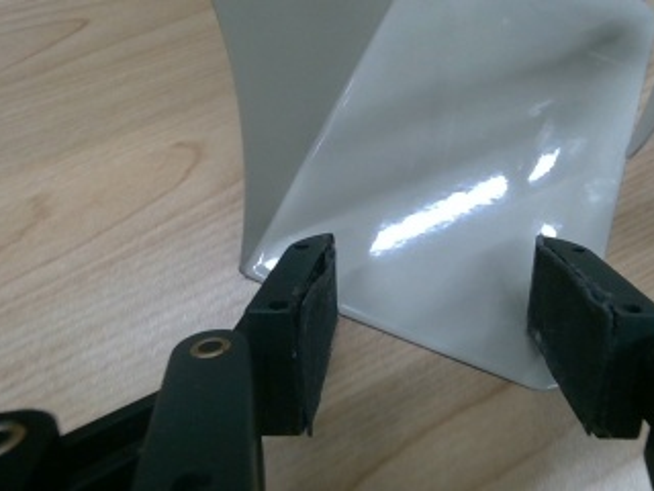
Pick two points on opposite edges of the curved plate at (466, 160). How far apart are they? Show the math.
True size ≈ 8.4 cm
Opposite edges: (339, 100), (614, 205)
Size in the image = √((614 - 339)² + (205 - 100)²) = 294 px
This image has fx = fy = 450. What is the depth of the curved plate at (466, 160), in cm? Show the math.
Distance from the camera = focal length · true size / size in the image = 450 · 8.4 / 294 = 12.9 cm
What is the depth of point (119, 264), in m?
0.11
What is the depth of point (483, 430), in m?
0.10
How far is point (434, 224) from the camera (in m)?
0.12
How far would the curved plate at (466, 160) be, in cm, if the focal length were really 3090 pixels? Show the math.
Distance from the camera = focal length · true size / size in the image = 3090 · 8.4 / 294 = 88.3 cm
